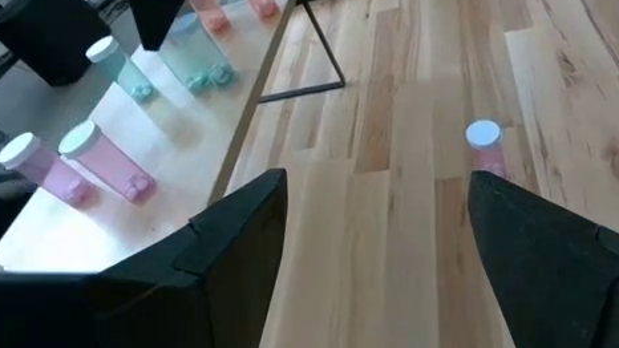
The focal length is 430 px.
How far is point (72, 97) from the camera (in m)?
2.85
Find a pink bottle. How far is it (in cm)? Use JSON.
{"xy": [27, 157], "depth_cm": 30.0}
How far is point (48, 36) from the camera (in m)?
2.91
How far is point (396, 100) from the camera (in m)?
0.50
